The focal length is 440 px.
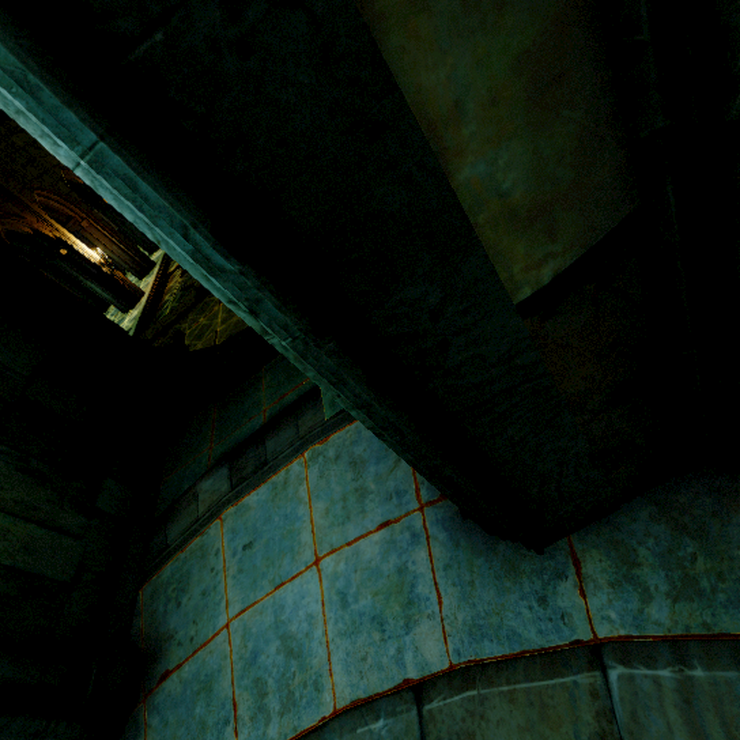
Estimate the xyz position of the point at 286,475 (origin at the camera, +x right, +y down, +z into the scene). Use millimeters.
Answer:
(-741, 948, 3854)

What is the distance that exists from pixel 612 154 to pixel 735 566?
1791 mm

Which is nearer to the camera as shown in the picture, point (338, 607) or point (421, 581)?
point (421, 581)

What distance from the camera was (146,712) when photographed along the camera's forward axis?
3.14m

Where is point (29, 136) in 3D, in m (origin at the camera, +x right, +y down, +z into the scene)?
(-13.45, -9.16, 18.32)

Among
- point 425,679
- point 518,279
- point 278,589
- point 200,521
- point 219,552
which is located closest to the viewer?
point 518,279

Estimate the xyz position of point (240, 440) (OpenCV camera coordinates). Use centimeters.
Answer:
(-140, 77, 471)

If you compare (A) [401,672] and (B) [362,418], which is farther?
(A) [401,672]

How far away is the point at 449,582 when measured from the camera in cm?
241

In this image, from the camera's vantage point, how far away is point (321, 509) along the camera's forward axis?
3349mm

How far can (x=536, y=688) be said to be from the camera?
6.15ft

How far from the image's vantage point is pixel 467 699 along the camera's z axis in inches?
79.0

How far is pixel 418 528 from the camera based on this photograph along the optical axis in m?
2.74

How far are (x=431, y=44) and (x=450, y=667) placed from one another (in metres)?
2.51

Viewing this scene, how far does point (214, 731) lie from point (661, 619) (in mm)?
2758

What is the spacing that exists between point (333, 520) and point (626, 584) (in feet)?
6.39

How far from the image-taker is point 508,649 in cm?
204

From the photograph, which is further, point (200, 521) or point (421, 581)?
point (200, 521)

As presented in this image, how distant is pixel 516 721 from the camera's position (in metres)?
1.85

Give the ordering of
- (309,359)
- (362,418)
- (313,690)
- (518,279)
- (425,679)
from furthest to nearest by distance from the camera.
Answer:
(313,690) → (425,679) → (362,418) → (309,359) → (518,279)

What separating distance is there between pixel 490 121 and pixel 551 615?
2.12 metres

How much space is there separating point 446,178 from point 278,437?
11.9 ft

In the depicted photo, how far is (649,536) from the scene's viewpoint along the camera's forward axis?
1.98m
